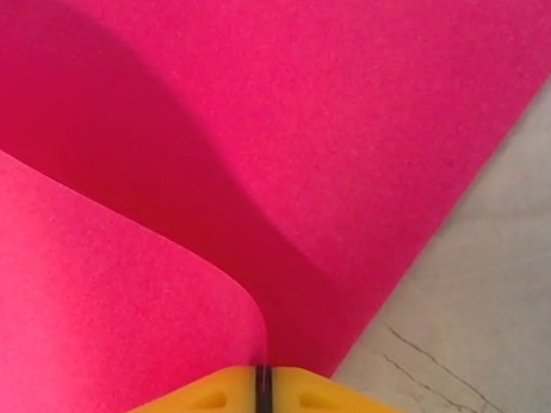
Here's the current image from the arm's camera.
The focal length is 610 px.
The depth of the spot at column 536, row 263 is 3in.
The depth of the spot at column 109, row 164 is 4in.
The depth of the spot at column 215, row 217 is 4in.
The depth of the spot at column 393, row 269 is 4in.
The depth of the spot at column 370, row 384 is 4in.
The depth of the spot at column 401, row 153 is 4in.
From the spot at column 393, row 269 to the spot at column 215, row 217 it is 1in.
